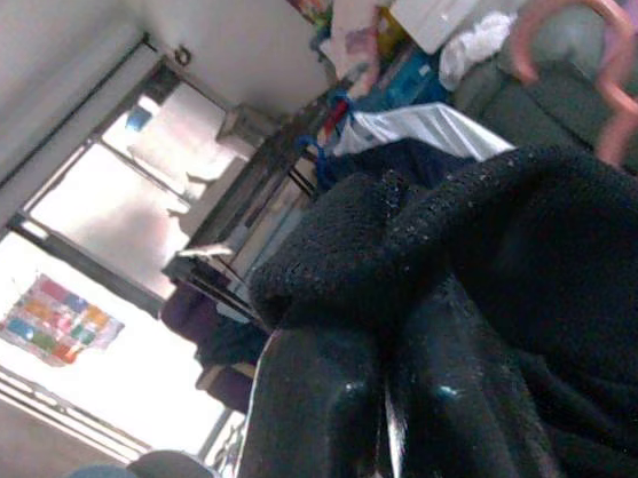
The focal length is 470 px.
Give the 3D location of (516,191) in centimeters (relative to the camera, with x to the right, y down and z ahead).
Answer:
(3.3, -0.8, 7.6)

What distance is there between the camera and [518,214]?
82mm

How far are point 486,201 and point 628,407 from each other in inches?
1.87

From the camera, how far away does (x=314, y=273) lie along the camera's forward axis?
0.060m

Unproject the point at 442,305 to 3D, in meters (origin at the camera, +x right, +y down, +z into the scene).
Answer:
(0.016, 0.009, 0.060)

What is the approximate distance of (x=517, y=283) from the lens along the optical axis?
0.297ft

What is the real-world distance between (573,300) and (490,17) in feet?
3.998

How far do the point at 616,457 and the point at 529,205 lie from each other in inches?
1.92

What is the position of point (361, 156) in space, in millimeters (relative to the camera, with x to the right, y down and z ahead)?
(86, -168, 935)

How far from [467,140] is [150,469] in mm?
932

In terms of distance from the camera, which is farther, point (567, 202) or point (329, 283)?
point (567, 202)

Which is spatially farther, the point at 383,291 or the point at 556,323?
the point at 556,323

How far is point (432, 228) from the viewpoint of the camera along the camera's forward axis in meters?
0.064

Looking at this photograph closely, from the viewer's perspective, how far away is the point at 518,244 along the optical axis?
0.086 metres

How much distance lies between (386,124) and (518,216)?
0.926m

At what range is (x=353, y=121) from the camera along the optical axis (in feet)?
3.355

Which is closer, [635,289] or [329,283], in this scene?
[329,283]

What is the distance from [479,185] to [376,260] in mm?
21

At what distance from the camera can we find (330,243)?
6.6 cm

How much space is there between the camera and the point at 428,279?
6.4 cm

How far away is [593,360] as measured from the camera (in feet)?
0.282
